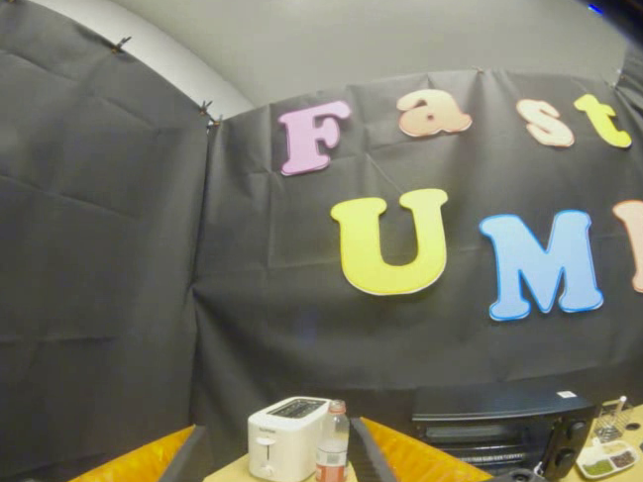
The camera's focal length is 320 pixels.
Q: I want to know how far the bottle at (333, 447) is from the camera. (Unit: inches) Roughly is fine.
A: About 18 inches.
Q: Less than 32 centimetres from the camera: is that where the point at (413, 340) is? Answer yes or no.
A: no
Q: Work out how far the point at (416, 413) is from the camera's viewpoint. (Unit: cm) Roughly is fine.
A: Somewhere near 47 centimetres.
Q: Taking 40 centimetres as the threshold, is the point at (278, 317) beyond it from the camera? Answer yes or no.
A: yes
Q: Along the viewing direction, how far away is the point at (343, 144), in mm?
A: It's about 1114 millimetres away.
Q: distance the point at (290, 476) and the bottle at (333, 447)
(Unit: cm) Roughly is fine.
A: approx 14 centimetres
